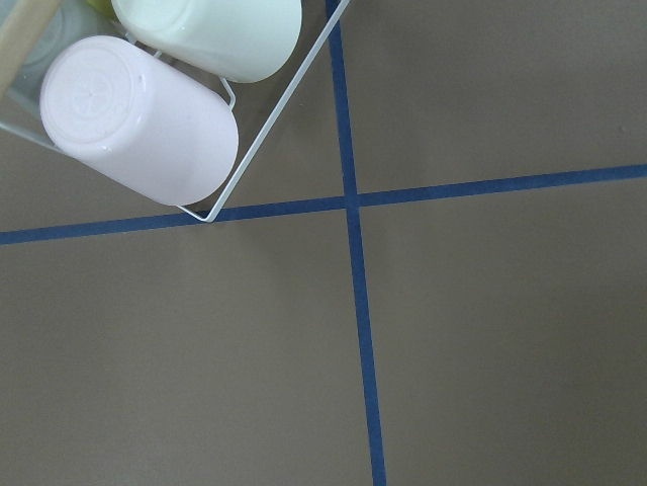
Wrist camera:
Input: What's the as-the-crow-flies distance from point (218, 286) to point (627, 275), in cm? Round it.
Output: About 31 centimeters.
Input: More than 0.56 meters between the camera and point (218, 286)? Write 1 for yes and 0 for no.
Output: 0
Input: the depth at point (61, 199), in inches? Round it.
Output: About 15 inches.
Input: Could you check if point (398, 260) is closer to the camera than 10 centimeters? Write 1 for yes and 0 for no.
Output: 0
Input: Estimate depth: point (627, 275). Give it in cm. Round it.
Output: About 35 centimeters.
